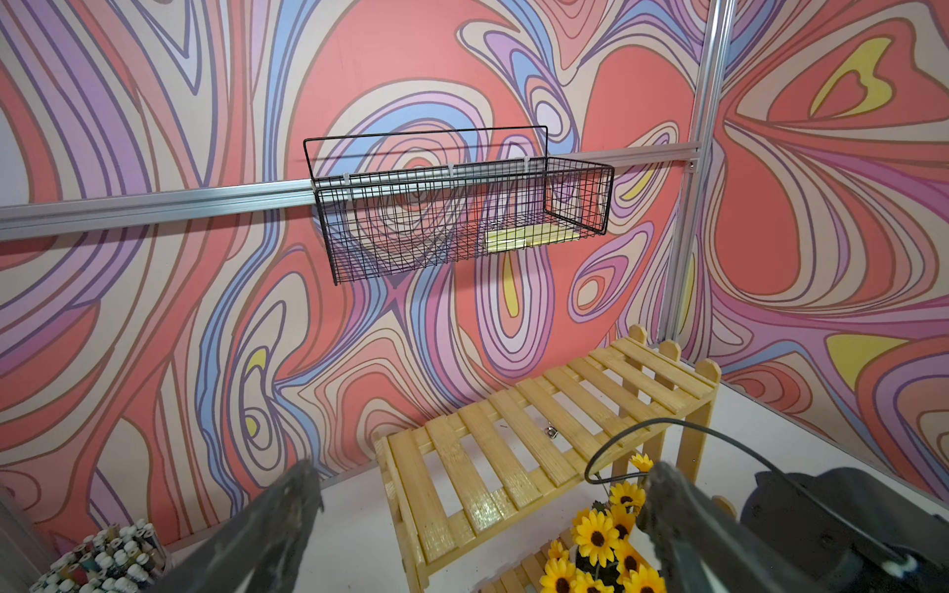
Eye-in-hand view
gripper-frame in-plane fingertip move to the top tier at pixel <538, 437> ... right by 49mm; down by 125mm
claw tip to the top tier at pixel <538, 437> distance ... 181mm
